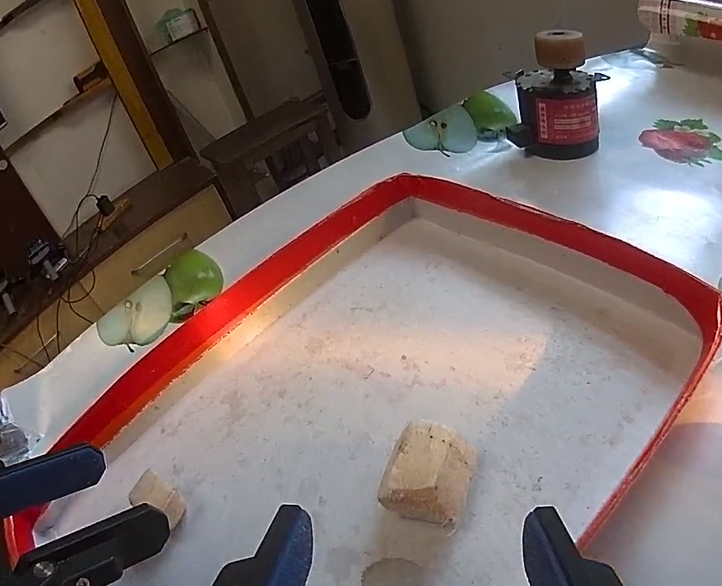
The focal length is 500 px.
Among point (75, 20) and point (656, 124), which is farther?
point (75, 20)

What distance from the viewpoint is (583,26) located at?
4.212 feet

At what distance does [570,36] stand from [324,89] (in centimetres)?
180.3

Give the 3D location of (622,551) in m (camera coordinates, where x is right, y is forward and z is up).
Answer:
(0.088, 0.136, -0.085)

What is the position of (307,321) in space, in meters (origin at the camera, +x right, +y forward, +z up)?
(-0.028, 0.267, -0.015)

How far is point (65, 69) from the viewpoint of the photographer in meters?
1.55

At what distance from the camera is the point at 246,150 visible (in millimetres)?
1454

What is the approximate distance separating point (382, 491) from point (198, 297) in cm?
20.3

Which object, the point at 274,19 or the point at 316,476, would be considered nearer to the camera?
the point at 316,476

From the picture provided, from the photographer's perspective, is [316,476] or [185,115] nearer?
[316,476]

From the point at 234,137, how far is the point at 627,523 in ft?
5.35

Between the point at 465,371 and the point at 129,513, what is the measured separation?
14.6 cm

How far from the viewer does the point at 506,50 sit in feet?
5.26

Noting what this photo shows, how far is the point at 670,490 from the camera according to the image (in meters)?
0.14

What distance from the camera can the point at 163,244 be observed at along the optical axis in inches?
66.19

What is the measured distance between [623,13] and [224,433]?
150.4 cm

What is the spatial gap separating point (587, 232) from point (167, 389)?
22.3 cm

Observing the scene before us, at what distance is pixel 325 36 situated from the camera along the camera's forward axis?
1728 millimetres

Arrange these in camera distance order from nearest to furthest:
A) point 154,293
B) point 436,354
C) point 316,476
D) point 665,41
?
point 316,476 < point 436,354 < point 154,293 < point 665,41

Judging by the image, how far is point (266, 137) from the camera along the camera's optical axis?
4.864ft

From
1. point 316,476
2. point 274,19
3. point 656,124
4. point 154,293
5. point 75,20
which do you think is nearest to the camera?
point 316,476

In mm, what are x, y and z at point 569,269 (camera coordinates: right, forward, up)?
(103, 236, 14)

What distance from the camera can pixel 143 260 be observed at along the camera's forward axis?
1651 mm
